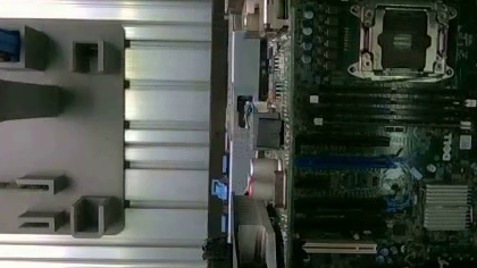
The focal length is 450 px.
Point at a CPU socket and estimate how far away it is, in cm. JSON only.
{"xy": [403, 36], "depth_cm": 42.1}
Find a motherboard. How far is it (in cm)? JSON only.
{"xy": [408, 76], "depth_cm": 42.4}
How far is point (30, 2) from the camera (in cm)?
43.4
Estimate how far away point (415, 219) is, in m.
0.435
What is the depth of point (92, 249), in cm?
45.2
